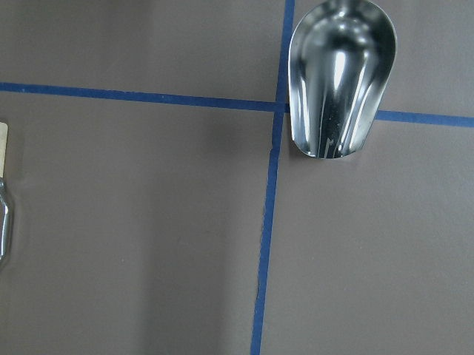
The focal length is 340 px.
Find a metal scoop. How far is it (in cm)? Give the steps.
Location: (343, 47)
Endpoints: (289, 79), (387, 79)
Apparent span = 387 - 289 = 98 px
True span ≈ 9.1 cm
Distance from the camera = focal length · true span / apparent span = 340 · 9.1 / 98 = 31.6 cm
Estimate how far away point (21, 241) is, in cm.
38.3
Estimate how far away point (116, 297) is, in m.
0.37
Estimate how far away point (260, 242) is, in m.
0.36
